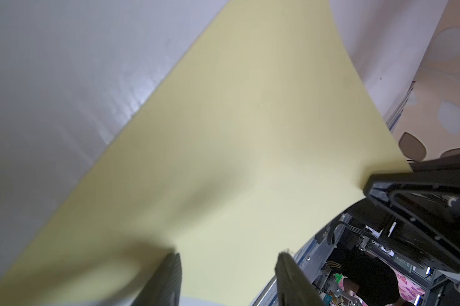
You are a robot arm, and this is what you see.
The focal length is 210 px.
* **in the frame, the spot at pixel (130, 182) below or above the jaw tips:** above
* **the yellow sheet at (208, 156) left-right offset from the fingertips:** left by 0.8 cm
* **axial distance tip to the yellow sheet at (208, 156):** 0.8 cm
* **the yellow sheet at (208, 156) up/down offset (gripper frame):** up by 4.8 cm
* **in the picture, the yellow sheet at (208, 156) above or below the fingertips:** above
